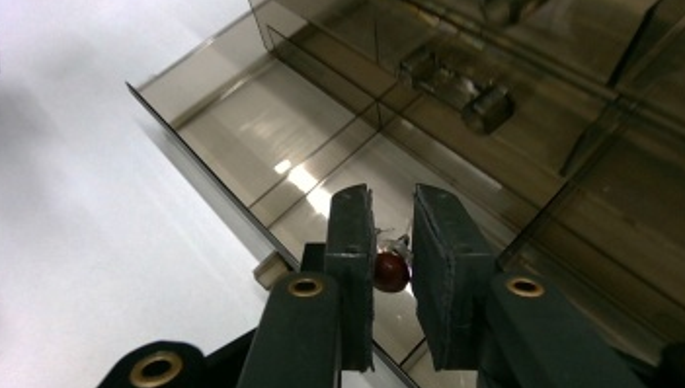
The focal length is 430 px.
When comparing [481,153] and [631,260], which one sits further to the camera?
[481,153]

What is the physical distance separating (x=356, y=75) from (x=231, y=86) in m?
0.072

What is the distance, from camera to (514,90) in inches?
4.19

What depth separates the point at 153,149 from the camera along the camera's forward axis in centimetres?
19.4

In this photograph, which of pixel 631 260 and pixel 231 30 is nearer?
pixel 631 260

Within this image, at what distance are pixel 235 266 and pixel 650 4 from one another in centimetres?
13.9

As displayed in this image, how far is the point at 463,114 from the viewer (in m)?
0.115

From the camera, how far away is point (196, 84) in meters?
0.192

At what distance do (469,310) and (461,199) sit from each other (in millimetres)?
88

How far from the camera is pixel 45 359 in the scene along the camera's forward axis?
0.148m

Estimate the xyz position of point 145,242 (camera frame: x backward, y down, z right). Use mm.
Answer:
(-168, 19, -77)

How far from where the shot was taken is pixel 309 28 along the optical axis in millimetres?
167

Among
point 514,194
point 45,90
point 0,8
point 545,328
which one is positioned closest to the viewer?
point 545,328

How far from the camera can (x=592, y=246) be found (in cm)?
12.1

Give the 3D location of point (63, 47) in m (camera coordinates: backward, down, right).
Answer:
(-0.246, -0.084, -0.160)

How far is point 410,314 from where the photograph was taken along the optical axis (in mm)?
138

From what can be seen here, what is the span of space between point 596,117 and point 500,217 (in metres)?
0.060

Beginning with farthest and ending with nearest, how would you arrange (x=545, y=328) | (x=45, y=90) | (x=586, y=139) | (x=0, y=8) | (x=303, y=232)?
1. (x=0, y=8)
2. (x=45, y=90)
3. (x=303, y=232)
4. (x=586, y=139)
5. (x=545, y=328)

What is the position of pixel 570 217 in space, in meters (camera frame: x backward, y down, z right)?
(-0.120, 0.007, 0.066)

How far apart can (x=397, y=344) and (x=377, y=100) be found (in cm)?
8.8

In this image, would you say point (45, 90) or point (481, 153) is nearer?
point (481, 153)

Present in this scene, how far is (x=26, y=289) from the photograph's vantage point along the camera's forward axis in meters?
0.164

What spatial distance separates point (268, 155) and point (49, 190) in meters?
0.099
